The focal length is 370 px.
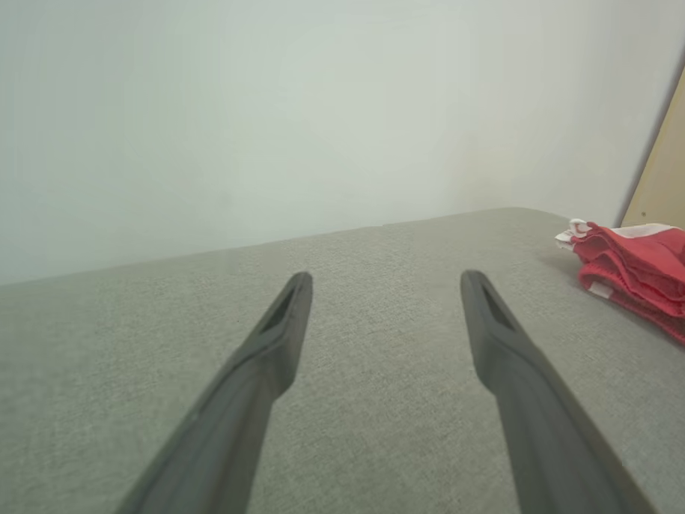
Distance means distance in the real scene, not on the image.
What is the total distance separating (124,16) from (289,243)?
27.7 centimetres

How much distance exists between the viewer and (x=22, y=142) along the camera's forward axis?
1.216 feet

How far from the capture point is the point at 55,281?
0.885ft

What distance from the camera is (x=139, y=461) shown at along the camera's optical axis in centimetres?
14.2

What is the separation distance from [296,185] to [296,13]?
21.1cm

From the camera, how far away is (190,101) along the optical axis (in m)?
0.431

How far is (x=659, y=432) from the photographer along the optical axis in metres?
0.172

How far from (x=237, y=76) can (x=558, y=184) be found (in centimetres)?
79.0

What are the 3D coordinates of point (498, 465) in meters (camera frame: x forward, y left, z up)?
(0.149, -0.069, -0.093)

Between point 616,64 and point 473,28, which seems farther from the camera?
point 616,64

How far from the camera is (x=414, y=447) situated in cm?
15.4

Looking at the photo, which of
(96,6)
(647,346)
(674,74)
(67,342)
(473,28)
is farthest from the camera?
(674,74)

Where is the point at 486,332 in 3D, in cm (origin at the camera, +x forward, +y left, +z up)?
(8.0, -3.3, -1.7)

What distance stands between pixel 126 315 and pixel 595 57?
99.9 cm

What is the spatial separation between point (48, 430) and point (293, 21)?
1.553 feet

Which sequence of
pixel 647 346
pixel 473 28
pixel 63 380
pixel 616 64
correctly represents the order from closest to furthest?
1. pixel 63 380
2. pixel 647 346
3. pixel 473 28
4. pixel 616 64

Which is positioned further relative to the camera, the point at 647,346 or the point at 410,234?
the point at 410,234

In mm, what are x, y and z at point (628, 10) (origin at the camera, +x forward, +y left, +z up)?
(738, -640, 558)

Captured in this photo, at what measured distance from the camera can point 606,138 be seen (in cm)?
86.5

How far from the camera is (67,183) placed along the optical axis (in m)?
0.400

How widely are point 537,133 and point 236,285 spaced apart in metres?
0.750

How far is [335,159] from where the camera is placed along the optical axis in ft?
1.802
